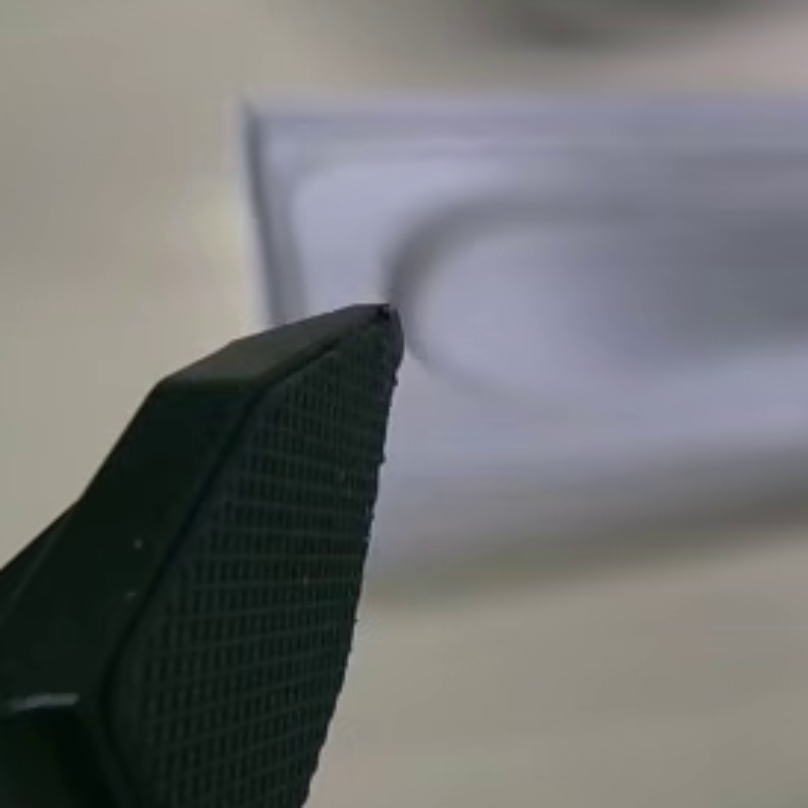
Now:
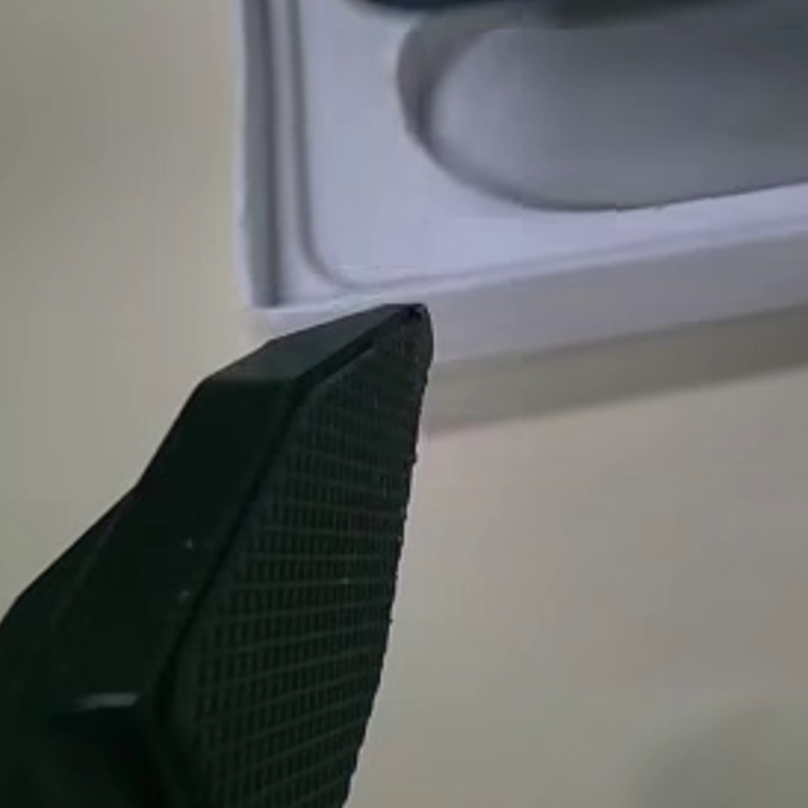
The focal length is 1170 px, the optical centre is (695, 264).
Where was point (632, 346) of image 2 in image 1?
hidden
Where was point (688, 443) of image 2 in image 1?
hidden
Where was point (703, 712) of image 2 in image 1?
hidden
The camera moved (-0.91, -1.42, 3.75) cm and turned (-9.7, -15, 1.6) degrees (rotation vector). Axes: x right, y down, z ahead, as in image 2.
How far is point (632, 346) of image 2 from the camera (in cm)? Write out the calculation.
Same point in image 1: hidden, so can't triangulate
Depth: about 17.7 cm
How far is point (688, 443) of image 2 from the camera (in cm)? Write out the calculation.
Same point in image 1: hidden, so can't triangulate
Depth: about 16.7 cm
